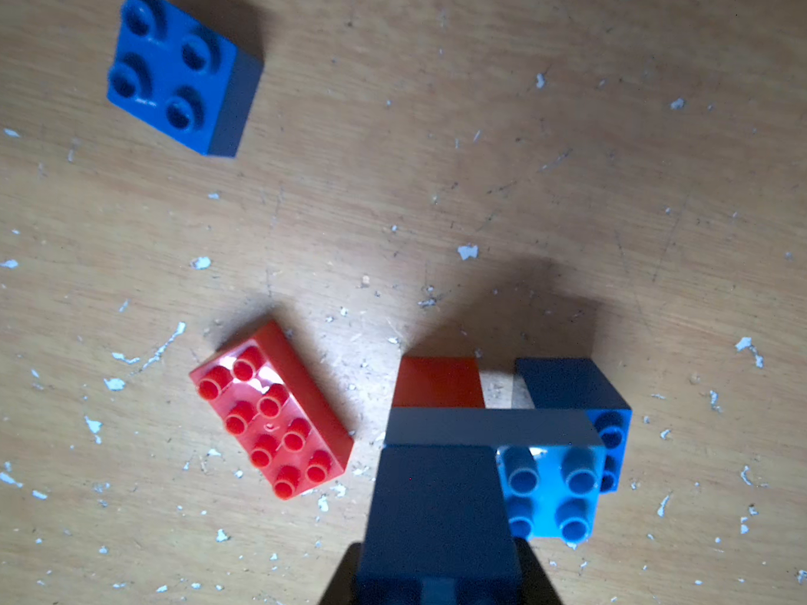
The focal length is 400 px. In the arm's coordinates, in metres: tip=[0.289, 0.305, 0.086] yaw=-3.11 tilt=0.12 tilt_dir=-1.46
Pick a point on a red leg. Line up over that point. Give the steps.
Red leg: at (439, 383)
Spot straight below the gripper: (426, 564)
Offset right in the image ~ 0.005 m
Offset up in the image ~ 0.016 m
Image right, in the arm's axes = (cos(yaw), sin(yaw)) = (cos(-3.11), sin(-3.11)) = (-1.000, -0.032)
Image up, in the arm's axes = (-sin(yaw), cos(yaw)) = (0.032, -1.000)
Move = offset right * image right + offset up * image up = 0.005 * (-1.000, -0.032) + 0.016 * (0.032, -1.000) = (-0.004, -0.016) m
Target = tip + move = (0.289, 0.305) + (-0.004, -0.016) = (0.285, 0.289) m
Length of the move = sqrt((-0.004)**2 + (-0.016)**2) = 0.016 m
Lined up already (within 0.02 m)? 0.016 < 0.02, so yes
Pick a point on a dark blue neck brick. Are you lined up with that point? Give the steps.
Dark blue neck brick: at (436, 518)
Spot straight below the gripper: (426, 564)
Offset right in the image ~ 0.003 m
Offset up in the image ~ 0.019 m
Image right, in the arm's axes = (cos(yaw), sin(yaw)) = (cos(-3.11), sin(-3.11)) = (-1.000, -0.032)
Image up, in the arm's axes = (-sin(yaw), cos(yaw)) = (0.032, -1.000)
Move = offset right * image right + offset up * image up = 0.003 * (-1.000, -0.032) + 0.019 * (0.032, -1.000) = (-0.002, -0.019) m
Target = tip + move = (0.289, 0.305) + (-0.002, -0.019) = (0.287, 0.286) m
Length of the move = sqrt((-0.002)**2 + (-0.019)**2) = 0.019 m
Lined up (within 0.02 m)? 0.019 < 0.02, so yes
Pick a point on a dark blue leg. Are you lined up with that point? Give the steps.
Dark blue leg: at (566, 386)
Spot straight below the gripper: (426, 564)
Offset right in the image ~ 0.051 m
Offset up in the image ~ 0.015 m
Image right, in the arm's axes = (cos(yaw), sin(yaw)) = (cos(-3.11), sin(-3.11)) = (-1.000, -0.032)
Image up, in the arm's axes = (-sin(yaw), cos(yaw)) = (0.032, -1.000)
Move = offset right * image right + offset up * image up = 0.051 * (-1.000, -0.032) + 0.015 * (0.032, -1.000) = (-0.051, -0.017) m
Target = tip + move = (0.289, 0.305) + (-0.051, -0.017) = (0.238, 0.288) m
Length of the move = sqrt((-0.051)**2 + (-0.017)**2) = 0.054 m
Lined up (within 0.02 m)? 0.054 >= 0.02, so no
